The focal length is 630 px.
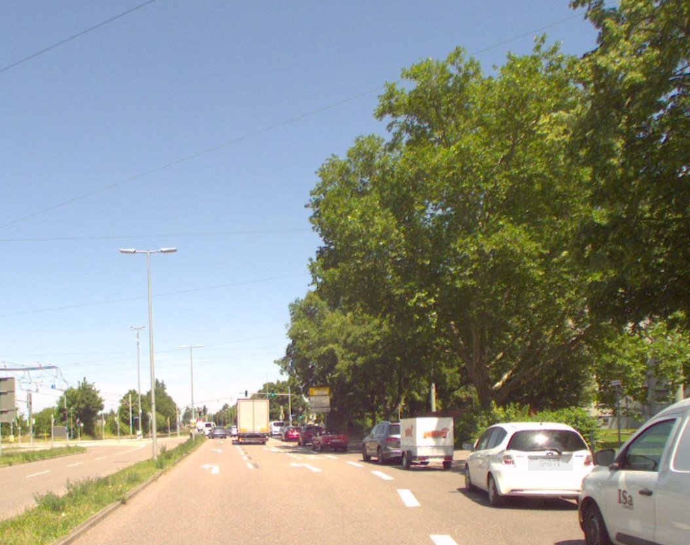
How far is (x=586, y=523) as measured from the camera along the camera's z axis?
7449 millimetres

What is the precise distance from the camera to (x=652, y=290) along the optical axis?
67.1ft

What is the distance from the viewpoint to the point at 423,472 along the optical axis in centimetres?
1926

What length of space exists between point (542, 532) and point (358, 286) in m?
24.8

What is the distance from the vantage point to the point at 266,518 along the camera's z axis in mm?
9567

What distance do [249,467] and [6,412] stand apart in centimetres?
1705

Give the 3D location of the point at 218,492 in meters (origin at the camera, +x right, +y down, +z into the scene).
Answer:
(-2.87, 4.86, 13.60)

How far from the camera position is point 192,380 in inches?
2180

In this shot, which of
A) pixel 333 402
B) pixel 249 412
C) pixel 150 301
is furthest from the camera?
pixel 333 402

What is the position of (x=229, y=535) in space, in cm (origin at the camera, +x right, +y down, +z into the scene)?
(-153, 346, 797)

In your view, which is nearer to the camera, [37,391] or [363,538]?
[363,538]

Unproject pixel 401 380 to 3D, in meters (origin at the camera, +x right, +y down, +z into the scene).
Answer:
(4.18, 8.35, 50.63)

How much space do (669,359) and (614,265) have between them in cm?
1203

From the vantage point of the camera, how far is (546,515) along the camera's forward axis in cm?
1030

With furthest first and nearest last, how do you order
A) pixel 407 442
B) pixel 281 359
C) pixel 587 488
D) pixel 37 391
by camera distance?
pixel 281 359, pixel 37 391, pixel 407 442, pixel 587 488

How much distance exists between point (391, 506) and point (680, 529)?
6.32 m

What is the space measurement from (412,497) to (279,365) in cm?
5646

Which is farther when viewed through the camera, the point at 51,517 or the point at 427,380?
the point at 427,380

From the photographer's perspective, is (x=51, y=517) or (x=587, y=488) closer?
(x=587, y=488)

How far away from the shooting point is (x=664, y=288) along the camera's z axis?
20334 mm

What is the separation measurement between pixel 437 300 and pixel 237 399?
23011 mm

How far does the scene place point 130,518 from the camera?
957cm

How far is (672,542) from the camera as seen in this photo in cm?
555
